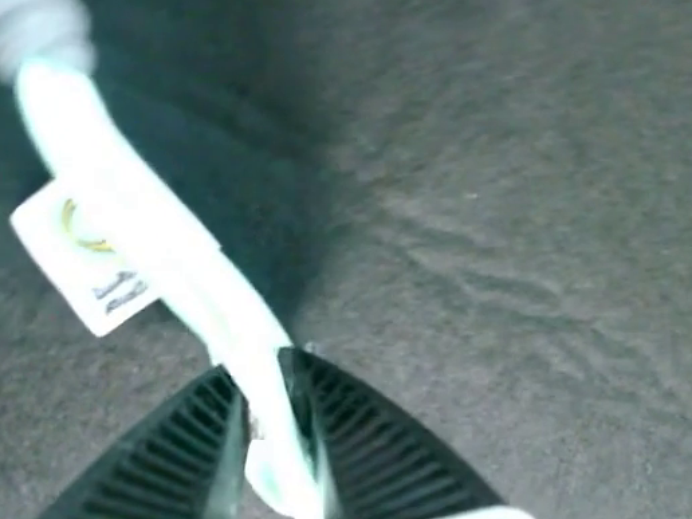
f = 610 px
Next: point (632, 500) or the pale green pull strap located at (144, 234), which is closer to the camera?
The pale green pull strap located at (144, 234).
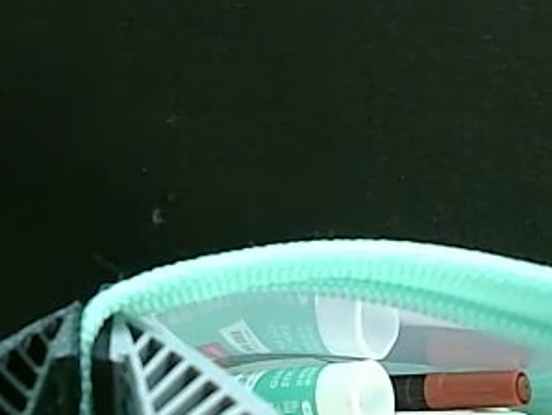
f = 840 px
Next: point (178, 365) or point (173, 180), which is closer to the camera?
Point (178, 365).
